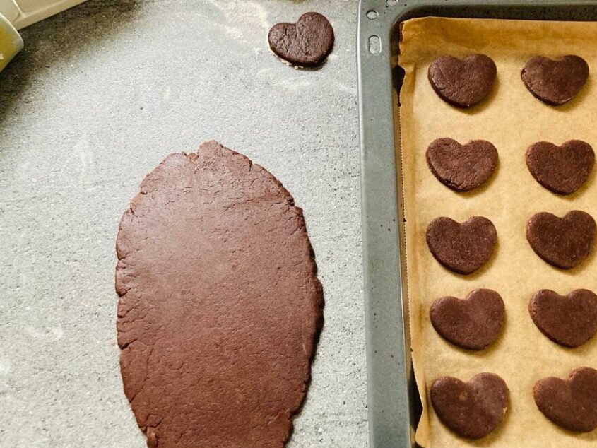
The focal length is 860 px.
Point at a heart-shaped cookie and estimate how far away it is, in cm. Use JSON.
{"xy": [470, 403], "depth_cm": 56.2}
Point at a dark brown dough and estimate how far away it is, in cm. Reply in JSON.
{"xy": [214, 326], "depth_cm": 63.5}
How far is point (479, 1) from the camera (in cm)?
62.8
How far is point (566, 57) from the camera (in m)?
0.643
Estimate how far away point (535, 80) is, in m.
0.637
